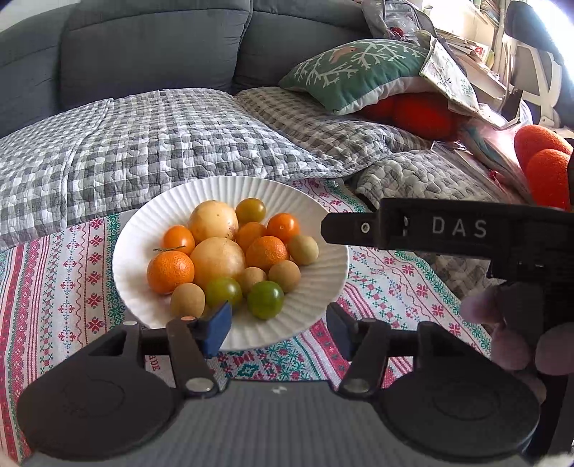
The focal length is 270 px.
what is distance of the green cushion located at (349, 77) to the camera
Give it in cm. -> 41.6
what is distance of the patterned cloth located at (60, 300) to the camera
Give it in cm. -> 19.3
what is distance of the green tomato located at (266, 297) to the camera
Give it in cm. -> 18.4
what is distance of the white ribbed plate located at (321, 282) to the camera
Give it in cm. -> 21.7
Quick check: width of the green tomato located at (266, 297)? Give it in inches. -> 1.0
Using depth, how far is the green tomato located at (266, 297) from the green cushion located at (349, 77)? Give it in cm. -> 44.4
